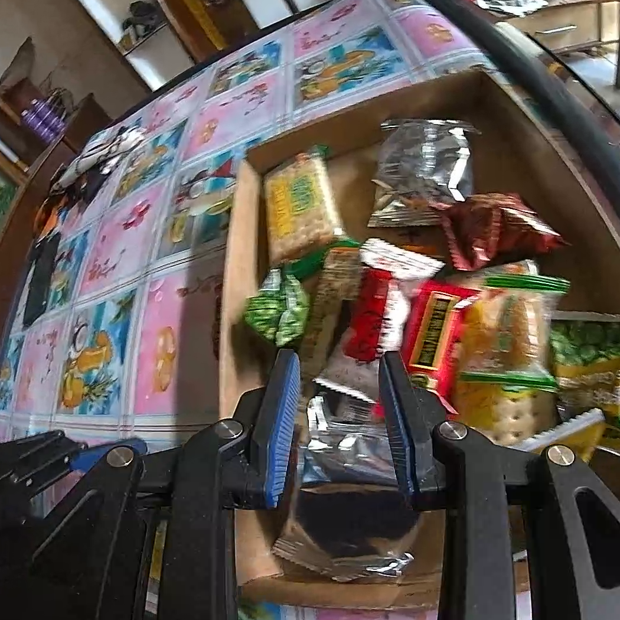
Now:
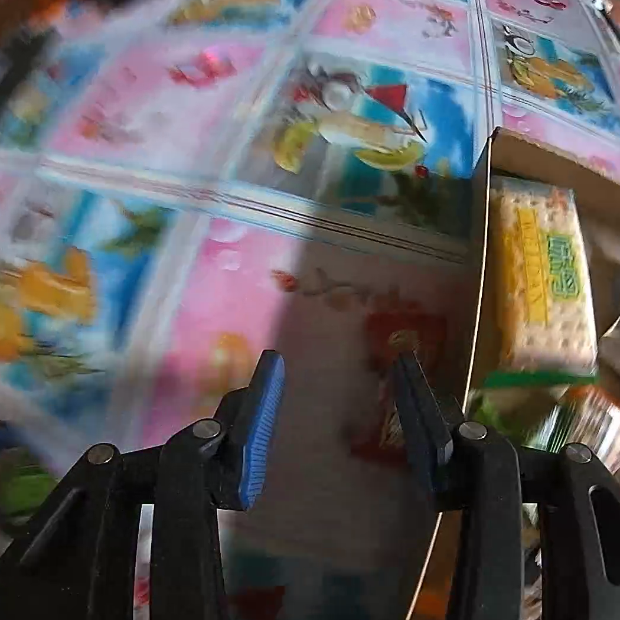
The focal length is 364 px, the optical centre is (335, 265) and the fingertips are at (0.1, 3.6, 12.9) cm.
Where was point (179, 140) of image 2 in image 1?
[132, 256]
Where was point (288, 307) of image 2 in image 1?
[185, 303]
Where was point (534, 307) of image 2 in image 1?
[283, 227]
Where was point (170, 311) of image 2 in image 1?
[139, 334]
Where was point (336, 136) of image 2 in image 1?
[197, 210]
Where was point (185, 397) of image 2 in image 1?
[149, 368]
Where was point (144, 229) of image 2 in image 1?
[125, 305]
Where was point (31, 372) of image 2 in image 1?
[88, 402]
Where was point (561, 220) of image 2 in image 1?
[303, 169]
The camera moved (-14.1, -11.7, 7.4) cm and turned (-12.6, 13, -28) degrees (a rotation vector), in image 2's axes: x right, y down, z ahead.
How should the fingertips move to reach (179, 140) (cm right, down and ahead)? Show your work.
In image 1: (132, 256)
Lens distortion: too large to triangulate
Estimated depth ≈ 19.1 cm
Right of the camera ≈ -9.2 cm
Down from the camera ≈ -7.4 cm
Offset = (right, down, depth) − fingertips = (-9.2, -7.4, 19.1) − (0.1, 3.6, 12.9) = (-9.3, -11.0, 6.2) cm
If I closed now, would that point be between the fingertips? no
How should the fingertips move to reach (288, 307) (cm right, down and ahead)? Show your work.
In image 1: (185, 303)
Lens distortion: too large to triangulate
Estimated depth ≈ 15.8 cm
Right of the camera = (x − centre x) × depth ÷ focal length = (288 − 335) × 15.8 ÷ 364 = -2.0 cm
Down from the camera = (y − centre y) × depth ÷ focal length = (307 − 265) × 15.8 ÷ 364 = 1.8 cm
Offset = (right, down, depth) − fingertips = (-2.0, 1.8, 15.8) − (0.1, 3.6, 12.9) = (-2.1, -1.8, 2.9) cm
If I closed now, would that point be between the fingertips? no
